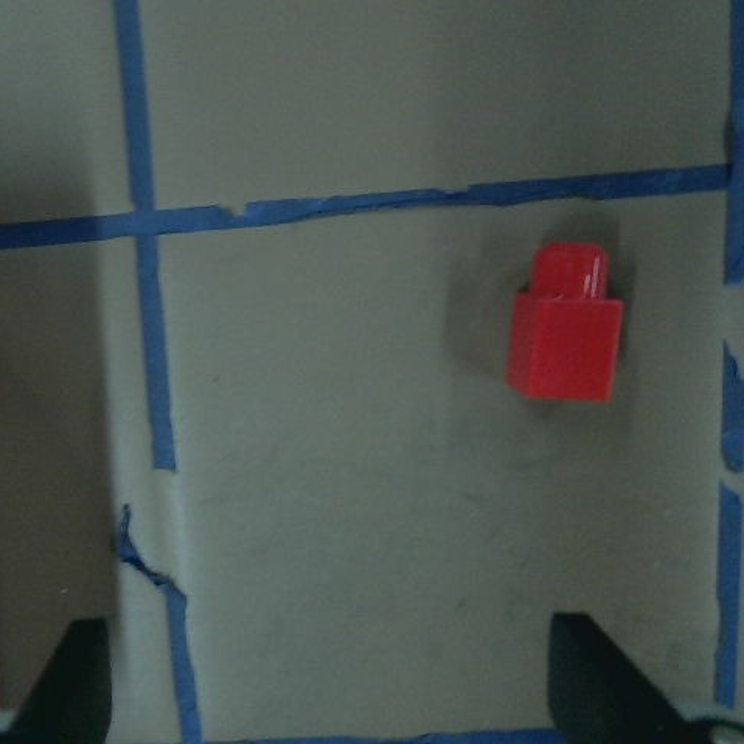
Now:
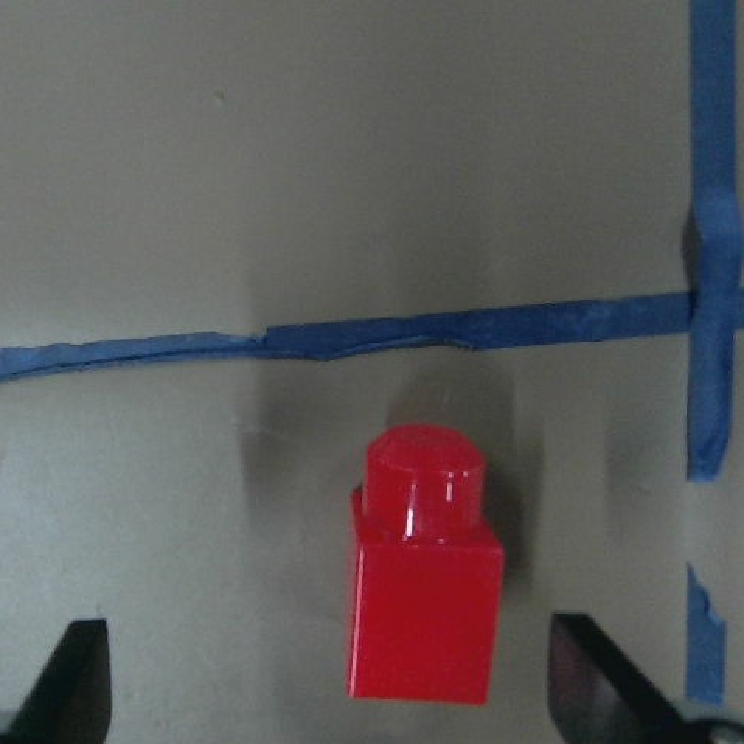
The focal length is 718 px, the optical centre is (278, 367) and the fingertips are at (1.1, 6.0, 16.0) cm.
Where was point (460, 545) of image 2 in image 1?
[596, 299]
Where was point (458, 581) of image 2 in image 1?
[595, 323]
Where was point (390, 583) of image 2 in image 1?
[555, 324]
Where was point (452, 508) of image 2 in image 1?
[591, 281]
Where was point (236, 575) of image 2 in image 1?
[438, 348]
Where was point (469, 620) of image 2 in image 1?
[601, 347]
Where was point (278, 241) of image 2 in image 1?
[478, 132]
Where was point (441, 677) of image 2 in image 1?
[580, 383]
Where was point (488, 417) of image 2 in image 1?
[603, 243]
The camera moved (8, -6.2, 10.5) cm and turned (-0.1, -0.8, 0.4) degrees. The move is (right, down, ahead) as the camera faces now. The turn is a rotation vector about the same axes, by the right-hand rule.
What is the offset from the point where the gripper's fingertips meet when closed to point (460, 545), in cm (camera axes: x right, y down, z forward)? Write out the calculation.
Same point in image 1: (596, 299)
Lens distortion: small
Corrected for the turn = (596, 299) rotated by (0.1, 0.8, -0.4) degrees = (608, 295)
Parallax in y = 295 - 545 = -250 px
Pixels from centre = 295 - 367 = -72 px
Depth = (focal length × move down - pixels from centre × move ahead) / parallax = (718 × (-6.2) - (-72) × 10.5) / (-250) = (-4451.6 - (-756)) / (-250) = -3695.6 / (-250) = 14.8 cm
Right of the camera = (x - centre x) × depth / focal length = (460 - 278) × 14.8 / 718 = 3.8 cm
Down from the camera = (y - centre y) × depth / focal length = (545 - 367) × 14.8 / 718 = 3.7 cm
From the fingertips = (right, down, depth) - fingertips = (3.8, 3.7, 14.8) - (1.1, 6.0, 16.0) = (2.7, -2.3, -1.2) cm
Would closing now pinch that exact spot? no
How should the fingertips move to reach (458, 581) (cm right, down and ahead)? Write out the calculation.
Same point in image 1: (595, 323)
Lens distortion: small
Corrected for the turn = (595, 323) rotated by (0.1, 0.8, -0.4) degrees = (607, 319)
Parallax in y = 319 - 581 = -262 px
Pixels from centre = 319 - 367 = -48 px
Depth = (focal length × move down - pixels from centre × move ahead) / parallax = (718 × (-6.2) - (-48) × 10.5) / (-262) = (-4451.6 - (-504)) / (-262) = -3947.6 / (-262) = 15.1 cm
Right of the camera = (x - centre x) × depth / focal length = (458 - 278) × 15.1 / 718 = 3.8 cm
Down from the camera = (y - centre y) × depth / focal length = (581 - 367) × 15.1 / 718 = 4.5 cm
From the fingertips = (right, down, depth) - fingertips = (3.8, 4.5, 15.1) - (1.1, 6.0, 16.0) = (2.7, -1.5, -0.9) cm
Would closing now pinch that exact spot? maybe
